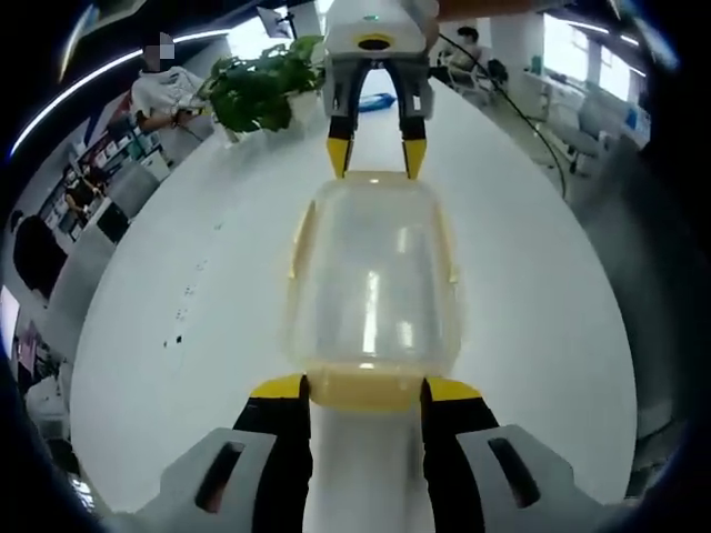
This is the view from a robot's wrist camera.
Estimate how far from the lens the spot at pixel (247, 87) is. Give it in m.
0.365
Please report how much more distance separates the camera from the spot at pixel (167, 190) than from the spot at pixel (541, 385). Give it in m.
0.430
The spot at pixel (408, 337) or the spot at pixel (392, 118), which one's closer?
spot at pixel (408, 337)
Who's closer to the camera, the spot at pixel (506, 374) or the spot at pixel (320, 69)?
spot at pixel (506, 374)
